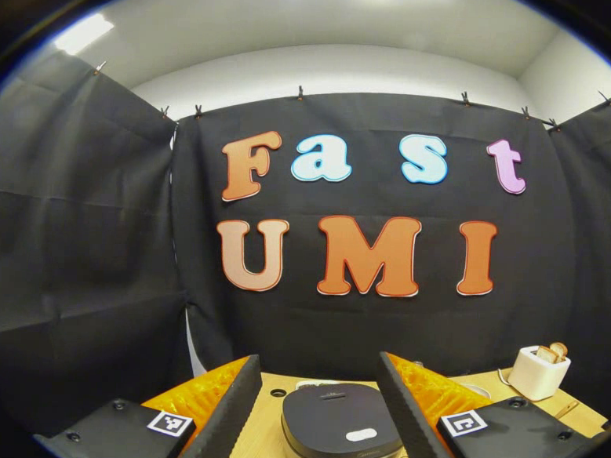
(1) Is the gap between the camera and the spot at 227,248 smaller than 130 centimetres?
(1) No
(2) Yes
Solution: 2
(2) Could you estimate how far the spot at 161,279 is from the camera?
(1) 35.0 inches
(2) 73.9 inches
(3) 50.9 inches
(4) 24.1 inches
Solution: 1
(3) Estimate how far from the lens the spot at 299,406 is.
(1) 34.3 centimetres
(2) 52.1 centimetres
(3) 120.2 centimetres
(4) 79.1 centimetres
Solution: 1
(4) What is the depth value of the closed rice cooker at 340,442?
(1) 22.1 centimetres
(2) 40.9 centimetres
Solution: 1
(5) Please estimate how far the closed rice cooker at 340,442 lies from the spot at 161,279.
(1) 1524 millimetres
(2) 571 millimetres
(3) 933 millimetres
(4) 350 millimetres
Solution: 3
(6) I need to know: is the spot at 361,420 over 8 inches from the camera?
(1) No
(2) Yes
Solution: 2
